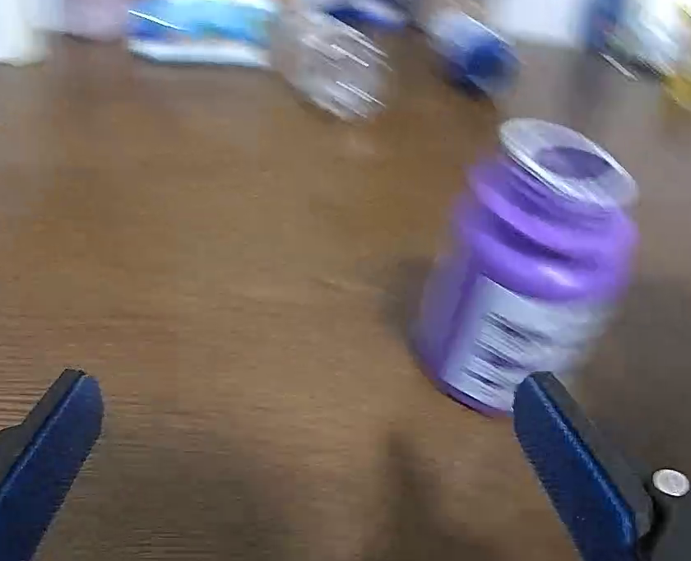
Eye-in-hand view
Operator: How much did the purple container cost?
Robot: I can't tell its price from the photo.
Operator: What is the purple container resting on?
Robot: The purple container is on a brown wooden surface.
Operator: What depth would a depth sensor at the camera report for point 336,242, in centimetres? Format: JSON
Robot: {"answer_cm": 26.6}
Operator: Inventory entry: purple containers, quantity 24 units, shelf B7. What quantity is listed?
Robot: 24 units
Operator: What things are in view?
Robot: In view are a purple container with a white label, two blue gripper fingers, a brown wooden surface, and several blurry items at the back, including a clear one and some blue and white ones.
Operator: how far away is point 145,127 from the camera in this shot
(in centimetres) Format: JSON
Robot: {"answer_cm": 35.1}
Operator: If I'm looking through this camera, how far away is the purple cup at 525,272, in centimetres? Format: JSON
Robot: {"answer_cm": 15.1}
